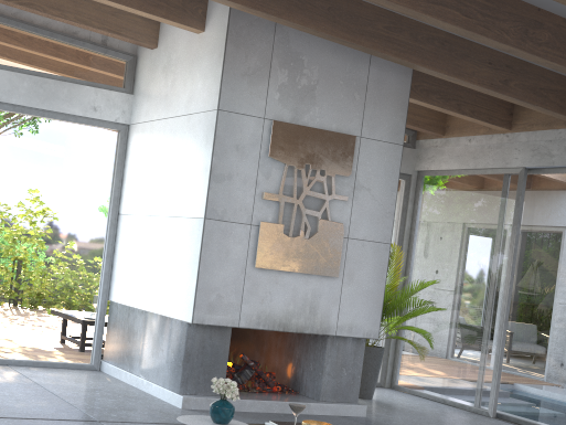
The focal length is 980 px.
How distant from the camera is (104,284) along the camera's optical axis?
410 inches

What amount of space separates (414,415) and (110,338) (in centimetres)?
328

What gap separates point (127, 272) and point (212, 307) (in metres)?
1.68

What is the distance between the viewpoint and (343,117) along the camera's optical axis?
30.8 feet

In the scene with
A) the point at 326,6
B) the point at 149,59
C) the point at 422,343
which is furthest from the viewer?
the point at 422,343

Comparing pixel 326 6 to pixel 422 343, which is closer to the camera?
pixel 326 6

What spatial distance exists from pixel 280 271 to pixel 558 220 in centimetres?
325

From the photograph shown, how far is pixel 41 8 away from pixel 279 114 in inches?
102

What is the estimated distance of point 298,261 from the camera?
913cm

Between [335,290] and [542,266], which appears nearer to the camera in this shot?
[335,290]

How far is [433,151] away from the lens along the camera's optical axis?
481 inches

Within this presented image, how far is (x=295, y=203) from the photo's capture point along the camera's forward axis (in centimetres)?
911

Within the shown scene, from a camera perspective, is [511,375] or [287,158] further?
[511,375]

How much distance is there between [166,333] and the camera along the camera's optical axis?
9.12m

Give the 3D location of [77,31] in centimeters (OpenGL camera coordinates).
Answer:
(-216, 190, -1028)

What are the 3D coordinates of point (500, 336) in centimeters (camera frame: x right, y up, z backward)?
(235, -135, -1086)

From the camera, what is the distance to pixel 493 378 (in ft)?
35.6

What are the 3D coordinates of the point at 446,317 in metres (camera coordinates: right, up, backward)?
(1.91, -1.24, -11.66)

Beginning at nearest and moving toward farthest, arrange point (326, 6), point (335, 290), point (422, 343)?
point (326, 6) → point (335, 290) → point (422, 343)

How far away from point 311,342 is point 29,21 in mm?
4367

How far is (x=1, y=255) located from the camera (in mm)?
9879

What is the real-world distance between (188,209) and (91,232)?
6.01 ft

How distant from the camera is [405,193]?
1243 cm
